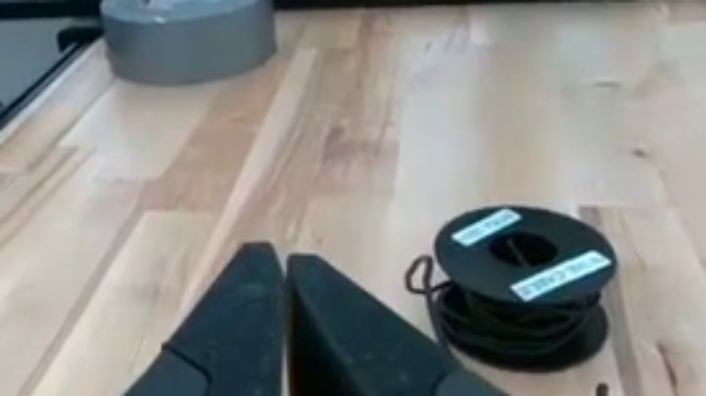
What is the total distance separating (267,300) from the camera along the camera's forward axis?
0.289ft

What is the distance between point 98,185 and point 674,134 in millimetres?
327

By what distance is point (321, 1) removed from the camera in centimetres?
73.2

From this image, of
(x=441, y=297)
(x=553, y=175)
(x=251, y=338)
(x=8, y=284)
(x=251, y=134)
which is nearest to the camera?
(x=251, y=338)

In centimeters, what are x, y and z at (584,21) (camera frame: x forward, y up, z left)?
(66.8, 13.7, -17.3)

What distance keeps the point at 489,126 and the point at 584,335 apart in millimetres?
198

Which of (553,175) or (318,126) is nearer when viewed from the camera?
(553,175)

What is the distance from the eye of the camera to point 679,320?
360mm

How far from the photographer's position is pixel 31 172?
0.484 m

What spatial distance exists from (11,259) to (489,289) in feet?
0.782

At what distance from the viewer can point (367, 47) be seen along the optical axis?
2.112 ft

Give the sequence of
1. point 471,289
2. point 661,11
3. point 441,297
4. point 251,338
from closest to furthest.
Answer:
1. point 251,338
2. point 471,289
3. point 441,297
4. point 661,11

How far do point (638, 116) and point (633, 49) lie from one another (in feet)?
0.350

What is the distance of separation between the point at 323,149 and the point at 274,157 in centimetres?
2.9

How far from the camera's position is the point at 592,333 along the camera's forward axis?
0.345 m

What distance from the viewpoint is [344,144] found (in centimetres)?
50.4

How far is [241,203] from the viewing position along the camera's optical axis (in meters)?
0.447

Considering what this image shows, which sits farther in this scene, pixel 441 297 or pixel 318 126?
pixel 318 126

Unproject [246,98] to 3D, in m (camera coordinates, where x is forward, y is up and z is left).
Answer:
(0.572, 0.070, 0.075)

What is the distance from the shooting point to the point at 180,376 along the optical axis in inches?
2.73

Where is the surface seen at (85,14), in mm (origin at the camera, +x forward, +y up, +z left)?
(754, 176, 256)

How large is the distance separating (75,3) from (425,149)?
16.86 inches
